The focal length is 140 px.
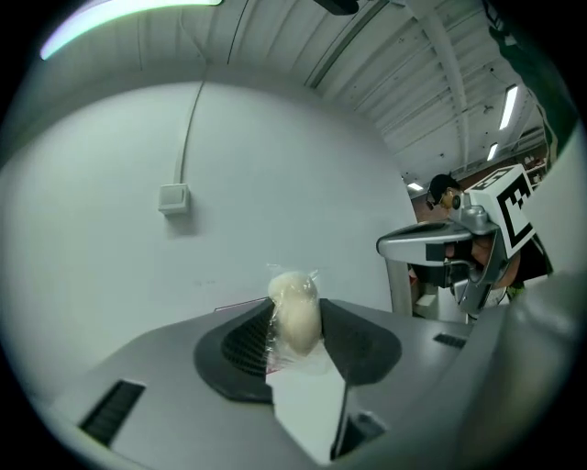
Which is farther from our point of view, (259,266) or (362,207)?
(362,207)

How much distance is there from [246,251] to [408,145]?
314.9 cm

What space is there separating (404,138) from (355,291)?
267.0cm

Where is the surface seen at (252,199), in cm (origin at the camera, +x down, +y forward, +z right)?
(-12.4, 48.1, -15.1)

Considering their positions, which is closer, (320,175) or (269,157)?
(269,157)

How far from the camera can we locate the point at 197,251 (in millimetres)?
368

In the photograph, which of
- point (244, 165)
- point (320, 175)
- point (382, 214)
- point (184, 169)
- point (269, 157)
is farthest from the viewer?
point (382, 214)

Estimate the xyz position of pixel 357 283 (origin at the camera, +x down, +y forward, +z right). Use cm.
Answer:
(24.2, 61.9, 30.7)

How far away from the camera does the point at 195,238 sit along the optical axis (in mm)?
373

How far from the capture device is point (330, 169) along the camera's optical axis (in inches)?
27.94

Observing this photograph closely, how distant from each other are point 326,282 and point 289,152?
0.611 metres

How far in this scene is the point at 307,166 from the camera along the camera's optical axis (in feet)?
2.088

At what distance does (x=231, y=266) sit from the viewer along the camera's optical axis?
0.404m

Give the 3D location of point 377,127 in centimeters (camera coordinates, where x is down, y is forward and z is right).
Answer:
(-153.0, 150.7, 118.9)

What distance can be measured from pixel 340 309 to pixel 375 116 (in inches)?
88.98

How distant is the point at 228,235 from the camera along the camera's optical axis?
42.0 centimetres

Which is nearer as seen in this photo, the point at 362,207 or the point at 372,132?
the point at 362,207

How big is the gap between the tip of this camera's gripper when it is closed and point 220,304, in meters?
0.381

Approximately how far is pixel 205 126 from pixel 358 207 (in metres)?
0.862

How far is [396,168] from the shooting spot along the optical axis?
4.247ft

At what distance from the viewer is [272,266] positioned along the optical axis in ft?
1.517

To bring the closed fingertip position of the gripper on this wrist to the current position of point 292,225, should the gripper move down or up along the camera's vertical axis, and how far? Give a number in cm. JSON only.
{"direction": "up", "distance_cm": 8.6}

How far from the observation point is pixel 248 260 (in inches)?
16.99

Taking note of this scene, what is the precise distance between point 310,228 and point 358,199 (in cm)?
40.9

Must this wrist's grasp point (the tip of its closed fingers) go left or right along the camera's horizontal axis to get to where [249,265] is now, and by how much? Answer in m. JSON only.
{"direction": "left", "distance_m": 0.155}

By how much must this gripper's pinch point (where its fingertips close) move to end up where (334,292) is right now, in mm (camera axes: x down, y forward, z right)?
(196, 439, 162)

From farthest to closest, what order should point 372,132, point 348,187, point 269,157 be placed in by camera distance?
point 372,132
point 348,187
point 269,157
